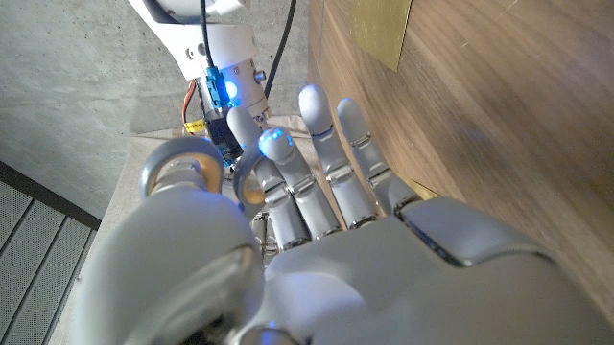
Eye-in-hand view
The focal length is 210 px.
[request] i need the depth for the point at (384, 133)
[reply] Approx. 0.311 metres
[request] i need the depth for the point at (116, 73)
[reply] Approx. 0.828 metres
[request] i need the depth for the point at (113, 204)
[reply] Approx. 0.815 metres
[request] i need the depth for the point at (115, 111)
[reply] Approx. 0.948 metres
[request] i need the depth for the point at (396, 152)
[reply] Approx. 0.282 metres
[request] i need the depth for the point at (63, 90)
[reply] Approx. 0.849 metres
